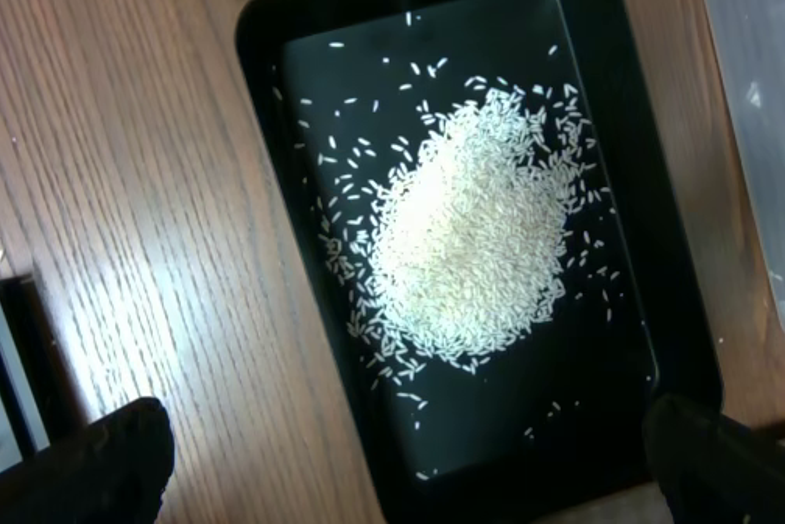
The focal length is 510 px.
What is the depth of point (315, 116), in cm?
26.4
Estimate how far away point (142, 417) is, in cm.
8.6
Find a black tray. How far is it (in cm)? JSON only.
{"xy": [594, 365], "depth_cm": 29.1}
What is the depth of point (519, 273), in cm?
28.2
